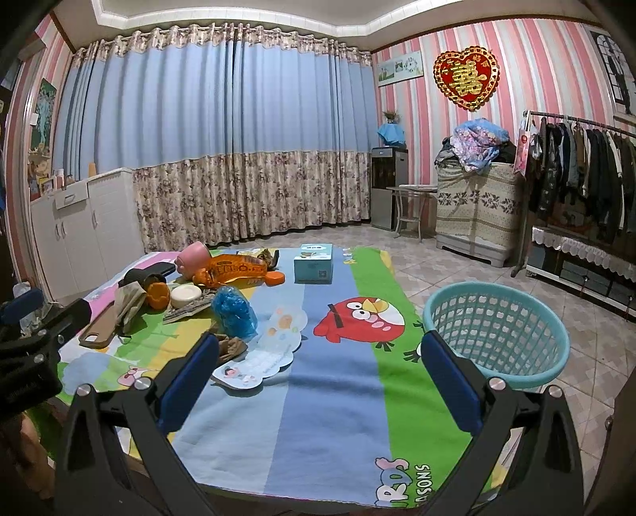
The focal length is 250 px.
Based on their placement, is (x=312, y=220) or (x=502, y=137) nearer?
(x=502, y=137)

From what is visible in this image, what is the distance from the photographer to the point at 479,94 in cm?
164.4

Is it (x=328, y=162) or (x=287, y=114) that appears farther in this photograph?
(x=328, y=162)

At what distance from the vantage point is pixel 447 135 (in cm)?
216.8

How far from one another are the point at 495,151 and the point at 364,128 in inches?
71.76

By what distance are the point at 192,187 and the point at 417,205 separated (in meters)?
2.417

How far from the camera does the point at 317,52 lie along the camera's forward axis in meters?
2.230

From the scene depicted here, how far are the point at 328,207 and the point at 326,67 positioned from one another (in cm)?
186.2

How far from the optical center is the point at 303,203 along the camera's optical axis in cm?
280.9

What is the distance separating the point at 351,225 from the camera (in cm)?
312.1

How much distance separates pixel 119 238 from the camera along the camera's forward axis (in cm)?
137.3

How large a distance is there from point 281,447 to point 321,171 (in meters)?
2.895

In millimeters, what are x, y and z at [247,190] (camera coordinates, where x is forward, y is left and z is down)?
(2422, 747, -736)

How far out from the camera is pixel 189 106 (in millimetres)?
1810

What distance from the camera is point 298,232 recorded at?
285.3 centimetres

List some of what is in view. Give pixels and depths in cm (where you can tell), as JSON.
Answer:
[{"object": "flat printed card", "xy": [258, 353], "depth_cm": 27.3}, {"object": "brown board", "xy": [99, 325]}, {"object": "clothes rack", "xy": [588, 179]}, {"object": "teal basket", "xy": [497, 329], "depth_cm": 36.6}]

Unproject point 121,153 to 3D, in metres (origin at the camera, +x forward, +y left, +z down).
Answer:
(1.543, 1.815, -0.992)

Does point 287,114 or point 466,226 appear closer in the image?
point 466,226
